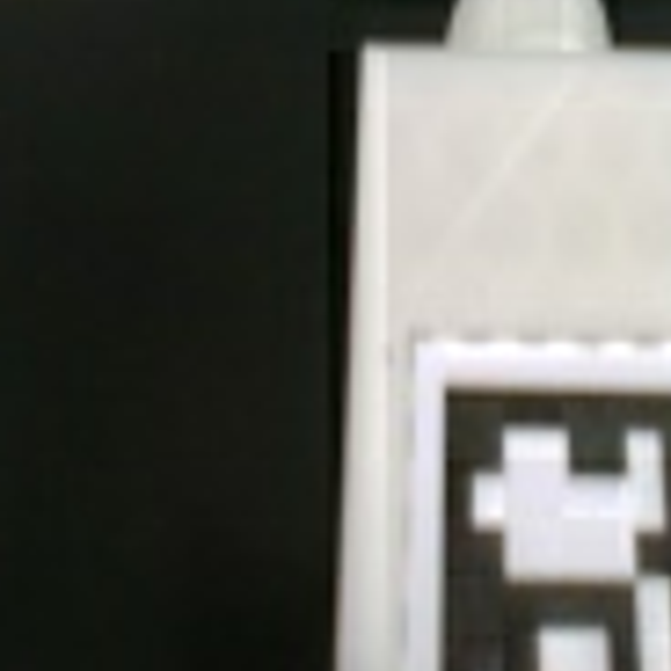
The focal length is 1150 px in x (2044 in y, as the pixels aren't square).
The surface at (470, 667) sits 0.076m from the camera.
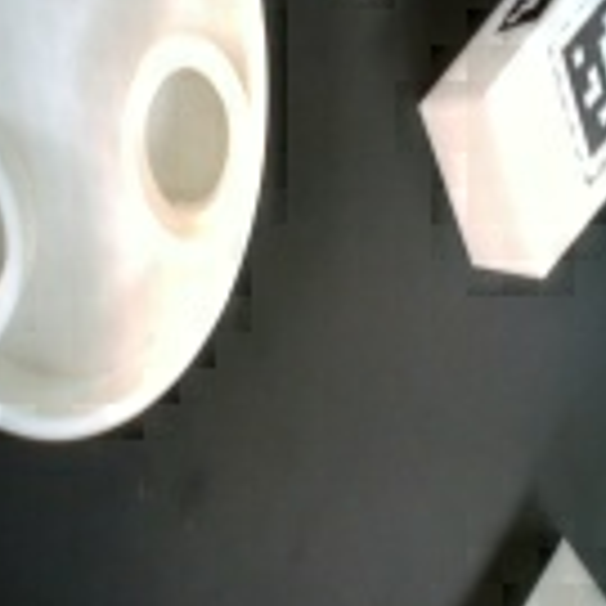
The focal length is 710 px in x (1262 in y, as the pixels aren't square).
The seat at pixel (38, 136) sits 0.194m from the camera.
